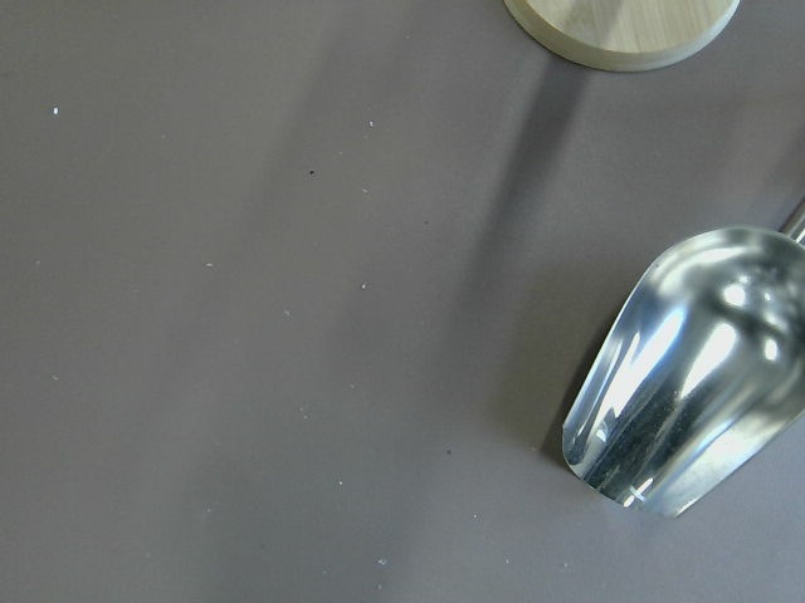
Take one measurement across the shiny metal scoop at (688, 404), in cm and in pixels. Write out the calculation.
Real size: about 14.4 cm
Edge pixels: (636, 506), (779, 232)
Size in the image = sqrt((779 - 636)^2 + (506 - 232)^2) = 309 px
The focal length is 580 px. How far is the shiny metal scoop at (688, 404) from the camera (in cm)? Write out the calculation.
Depth = focal length * real size / size in the image = 580 * 14.4 / 309 = 27.0 cm
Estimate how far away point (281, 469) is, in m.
0.294
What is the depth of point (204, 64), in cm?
33.0
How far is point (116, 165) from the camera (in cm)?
32.0
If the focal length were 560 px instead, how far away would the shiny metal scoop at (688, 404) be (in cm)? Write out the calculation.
Depth = focal length * real size / size in the image = 560 * 14.4 / 309 = 26.1 cm
